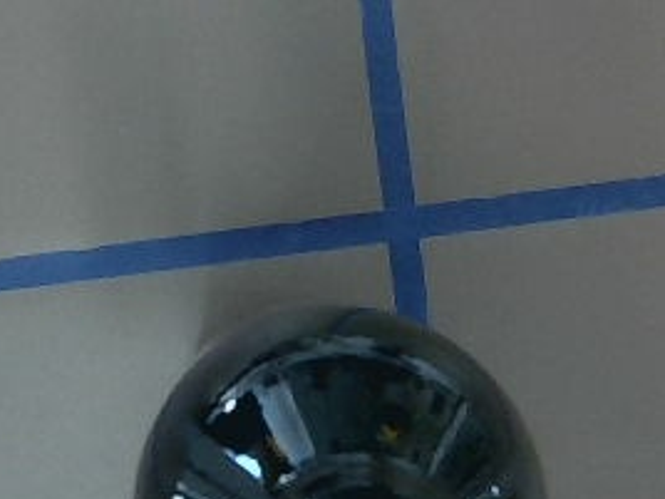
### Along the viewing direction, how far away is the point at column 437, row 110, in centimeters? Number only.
35.5

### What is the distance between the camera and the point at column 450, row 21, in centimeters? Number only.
35.5

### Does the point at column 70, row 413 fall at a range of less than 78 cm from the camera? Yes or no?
Yes

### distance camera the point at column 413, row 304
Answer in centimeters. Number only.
35.3

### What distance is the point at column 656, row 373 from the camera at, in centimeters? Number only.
36.0

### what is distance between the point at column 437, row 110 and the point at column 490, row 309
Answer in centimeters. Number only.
6.3

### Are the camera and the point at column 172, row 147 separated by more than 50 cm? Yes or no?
No

